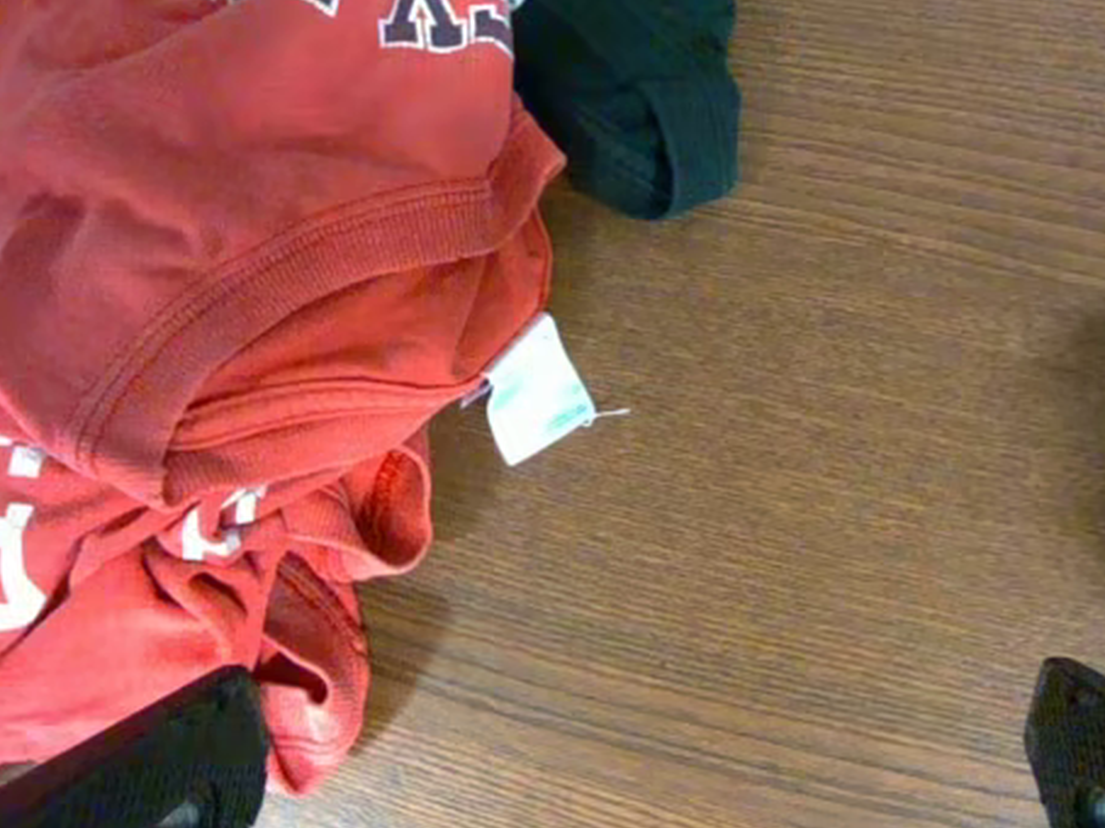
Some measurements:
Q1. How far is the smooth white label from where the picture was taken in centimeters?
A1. 24.5 cm

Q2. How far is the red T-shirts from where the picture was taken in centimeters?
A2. 19.1 cm

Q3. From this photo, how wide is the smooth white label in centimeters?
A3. 3.0 cm

